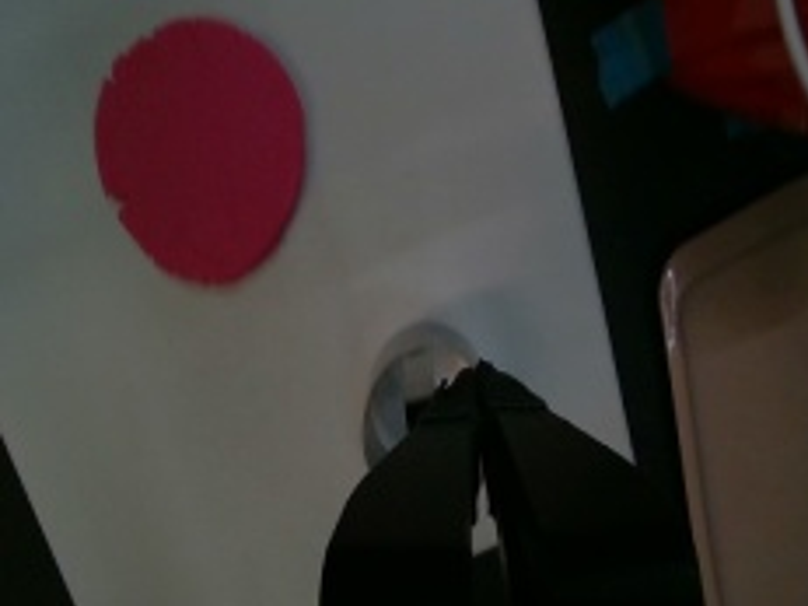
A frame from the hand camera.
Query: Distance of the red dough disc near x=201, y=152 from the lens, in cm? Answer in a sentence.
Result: In this image, the depth of the red dough disc near x=201, y=152 is roughly 22.5cm.
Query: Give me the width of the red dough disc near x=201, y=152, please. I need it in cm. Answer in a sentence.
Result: The red dough disc near x=201, y=152 is approximately 8.5cm in width.
